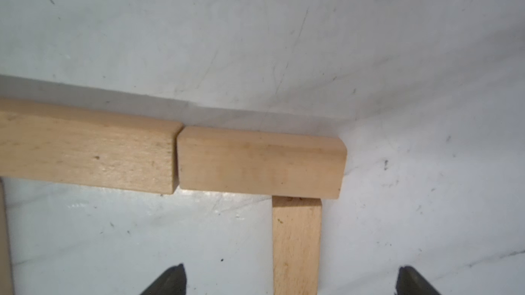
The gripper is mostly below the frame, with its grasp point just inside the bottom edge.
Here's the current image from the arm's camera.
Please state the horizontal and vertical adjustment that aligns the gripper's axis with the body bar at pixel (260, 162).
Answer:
Left by 1.5 cm, up by 2.6 cm.
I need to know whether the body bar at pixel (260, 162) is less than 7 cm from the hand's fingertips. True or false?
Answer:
True.
